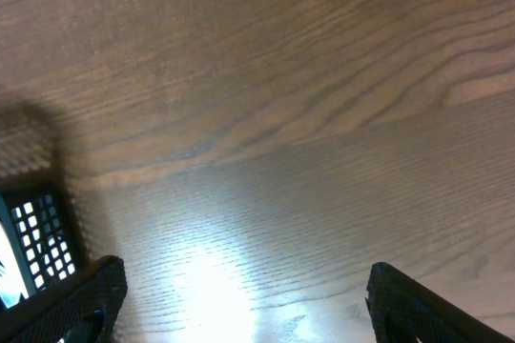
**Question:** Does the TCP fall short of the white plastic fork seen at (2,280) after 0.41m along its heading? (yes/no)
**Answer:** No.

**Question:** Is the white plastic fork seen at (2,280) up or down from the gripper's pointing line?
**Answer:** Down.

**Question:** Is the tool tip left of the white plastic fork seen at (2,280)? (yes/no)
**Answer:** No.

